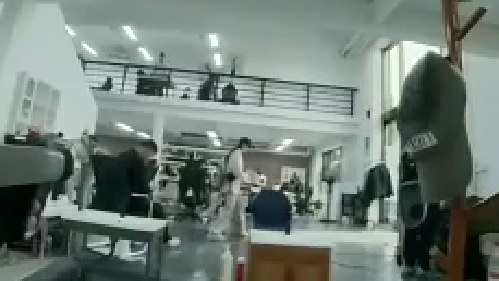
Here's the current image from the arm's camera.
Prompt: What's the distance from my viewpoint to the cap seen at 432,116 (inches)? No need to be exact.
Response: roughly 23 in

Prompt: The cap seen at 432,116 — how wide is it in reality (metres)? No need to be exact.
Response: roughly 0.12 m

